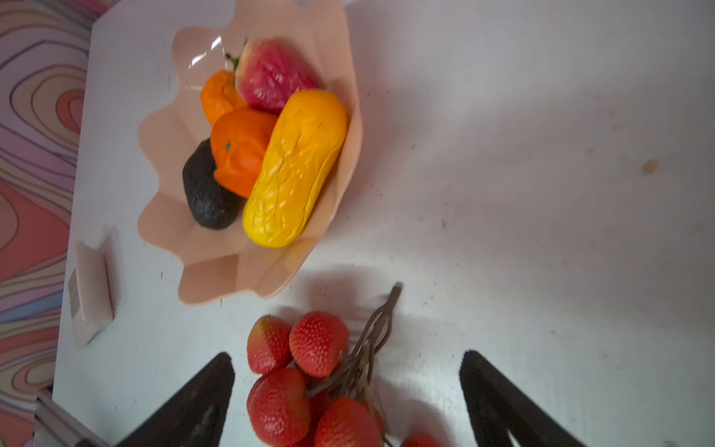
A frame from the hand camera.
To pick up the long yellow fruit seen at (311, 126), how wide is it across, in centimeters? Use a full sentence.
The long yellow fruit seen at (311, 126) measures 4.3 centimeters across.
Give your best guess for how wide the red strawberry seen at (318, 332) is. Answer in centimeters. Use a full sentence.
The real-world width of the red strawberry seen at (318, 332) is close to 3.6 centimeters.
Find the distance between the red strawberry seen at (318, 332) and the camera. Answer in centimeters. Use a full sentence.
Along the camera's viewing axis, the red strawberry seen at (318, 332) is 16.4 centimeters out.
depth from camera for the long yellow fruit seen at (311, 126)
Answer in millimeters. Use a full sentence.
From the lens, the long yellow fruit seen at (311, 126) is about 157 millimeters away.
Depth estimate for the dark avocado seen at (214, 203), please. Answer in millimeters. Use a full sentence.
The dark avocado seen at (214, 203) is at a depth of 226 millimeters.
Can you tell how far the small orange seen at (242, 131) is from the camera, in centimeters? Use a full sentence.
The small orange seen at (242, 131) appears at a camera distance of 18.6 centimeters.
